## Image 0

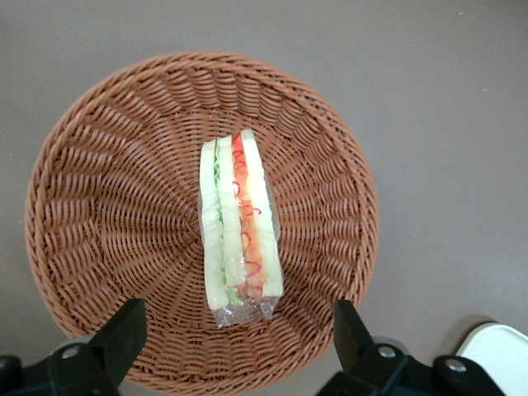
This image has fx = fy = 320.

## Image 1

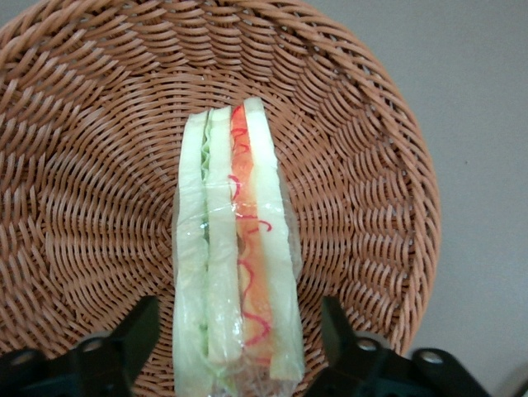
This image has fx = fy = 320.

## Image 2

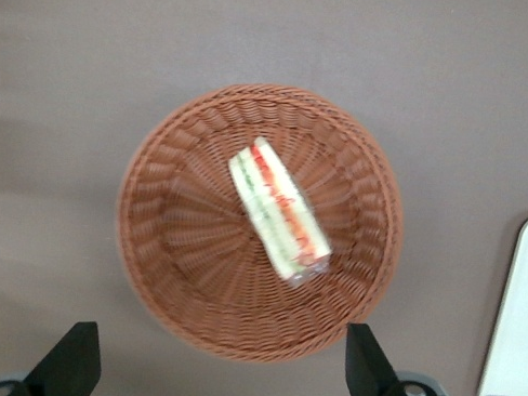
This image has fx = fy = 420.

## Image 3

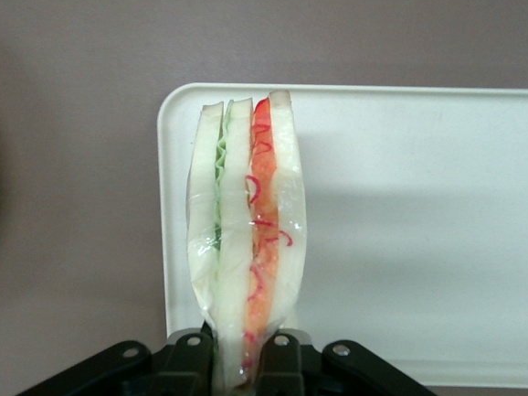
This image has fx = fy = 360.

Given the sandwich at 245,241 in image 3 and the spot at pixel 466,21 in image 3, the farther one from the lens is the spot at pixel 466,21 in image 3.
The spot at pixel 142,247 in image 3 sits 32.5 cm from the camera.
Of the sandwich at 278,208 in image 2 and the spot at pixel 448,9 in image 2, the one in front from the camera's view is the sandwich at 278,208 in image 2.
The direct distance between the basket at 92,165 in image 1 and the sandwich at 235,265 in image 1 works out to 14.5 cm.
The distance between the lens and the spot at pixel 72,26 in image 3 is 29.2 cm.
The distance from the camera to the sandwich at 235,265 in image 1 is 12.6 cm.
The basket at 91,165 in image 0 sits 28.4 cm from the camera.
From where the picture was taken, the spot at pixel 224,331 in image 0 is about 31.6 cm away.
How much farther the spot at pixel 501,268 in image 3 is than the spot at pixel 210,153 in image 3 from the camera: 15.2 cm.
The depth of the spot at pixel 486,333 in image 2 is 50.5 cm.
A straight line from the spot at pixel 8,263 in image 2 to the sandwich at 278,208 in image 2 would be 34.6 cm long.
